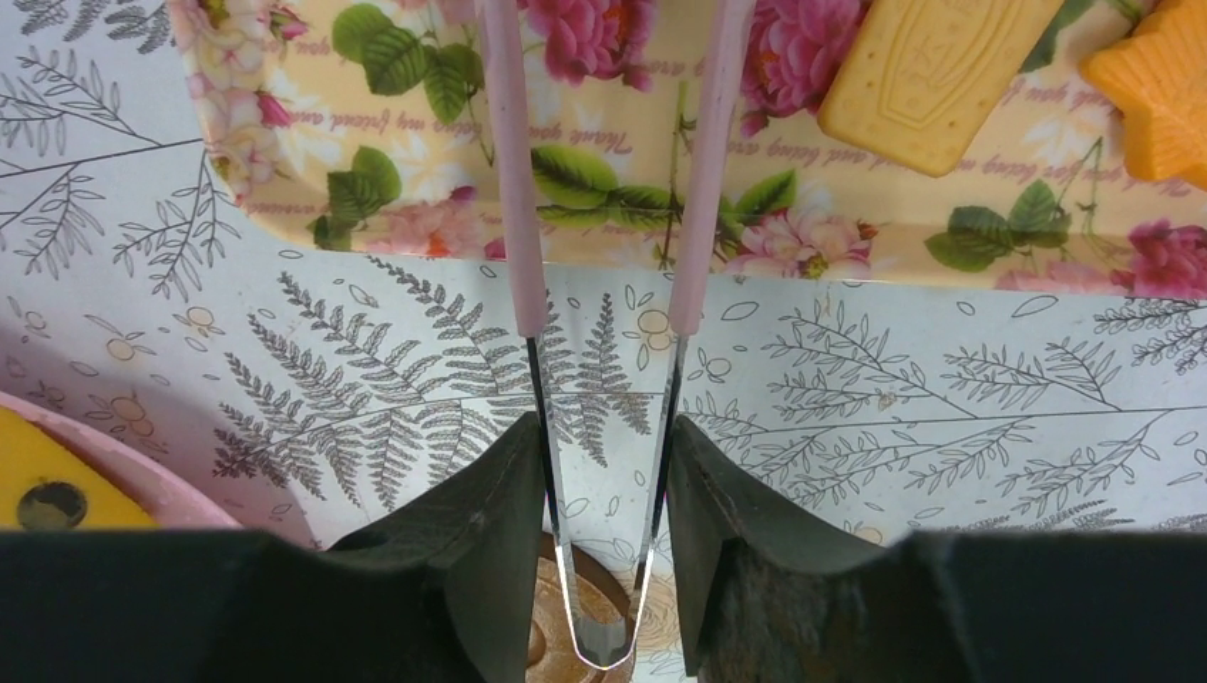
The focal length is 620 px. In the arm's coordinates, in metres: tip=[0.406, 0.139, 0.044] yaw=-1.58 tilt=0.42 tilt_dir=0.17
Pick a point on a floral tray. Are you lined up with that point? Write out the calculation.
Floral tray: pixel (333, 81)
Where the gripper would land: (617, 353)
Offset right in the image ≈ -0.069 m
Offset up in the image ≈ 0.075 m
Image right, in the arm's axes = (cos(yaw), sin(yaw)) = (cos(-1.58), sin(-1.58)) = (-0.009, -1.000)
Image up, in the arm's axes = (-sin(yaw), cos(yaw)) = (1.000, -0.009)
Move = offset right · image right + offset up · image up = -0.069 · (-0.009, -1.000) + 0.075 · (1.000, -0.009) = (0.076, 0.068) m
New position = tip + move = (0.406, 0.139) + (0.076, 0.068) = (0.482, 0.207) m
Length of the move = √(0.076² + 0.068²) = 0.102 m
Lined up (within 0.02 m)? 0.102 ≥ 0.02, so no
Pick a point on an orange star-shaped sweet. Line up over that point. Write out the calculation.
Orange star-shaped sweet: pixel (1146, 71)
Where the gripper would land: (617, 353)
Offset right in the image ≈ 0.110 m
Offset up in the image ≈ 0.077 m
Image right, in the arm's axes = (cos(yaw), sin(yaw)) = (cos(-1.58), sin(-1.58)) = (-0.009, -1.000)
Image up, in the arm's axes = (-sin(yaw), cos(yaw)) = (1.000, -0.009)
Move = offset right · image right + offset up · image up = 0.110 · (-0.009, -1.000) + 0.077 · (1.000, -0.009) = (0.076, -0.111) m
New position = tip + move = (0.406, 0.139) + (0.076, -0.111) = (0.482, 0.028) m
Length of the move = √(0.076² + (-0.111)²) = 0.135 m
Lined up to begin with (within 0.02 m)? 0.135 ≥ 0.02, so no
